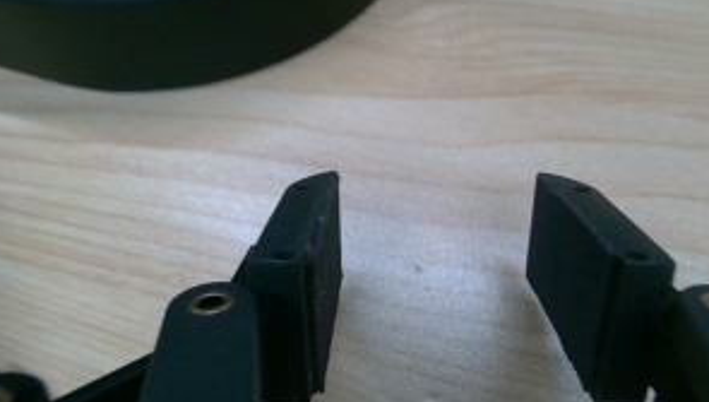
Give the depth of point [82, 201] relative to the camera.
About 13.1 cm
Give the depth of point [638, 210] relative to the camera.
About 11.9 cm
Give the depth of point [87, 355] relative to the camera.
About 11.1 cm
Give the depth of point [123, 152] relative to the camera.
About 13.8 cm
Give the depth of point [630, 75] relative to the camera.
About 13.9 cm
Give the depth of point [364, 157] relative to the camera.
About 13.2 cm
